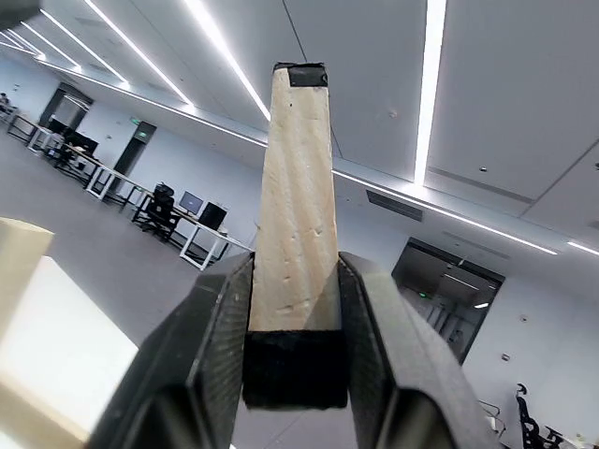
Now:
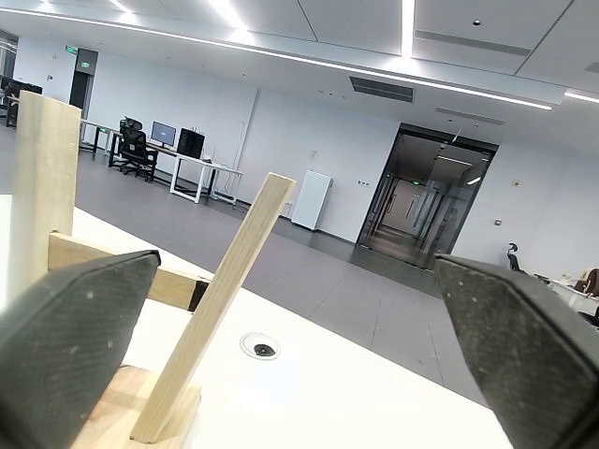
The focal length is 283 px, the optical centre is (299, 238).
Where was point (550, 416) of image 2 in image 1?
on the gripper
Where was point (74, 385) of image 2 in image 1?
on the gripper
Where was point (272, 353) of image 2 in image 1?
out of view
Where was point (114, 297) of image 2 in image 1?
on the gripper
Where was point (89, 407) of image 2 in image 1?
out of view
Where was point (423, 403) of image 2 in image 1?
out of view
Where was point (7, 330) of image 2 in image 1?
out of view
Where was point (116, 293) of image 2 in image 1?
on the gripper
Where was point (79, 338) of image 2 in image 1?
on the gripper
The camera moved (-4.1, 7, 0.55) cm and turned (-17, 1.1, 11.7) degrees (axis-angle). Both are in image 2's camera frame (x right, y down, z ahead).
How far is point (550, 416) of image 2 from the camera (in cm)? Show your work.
Match in image 1: it moves with the camera, so can't triangulate
Depth ≈ 5.1 cm
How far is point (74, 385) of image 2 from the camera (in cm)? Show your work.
Match in image 1: it moves with the camera, so can't triangulate
Depth ≈ 5.6 cm
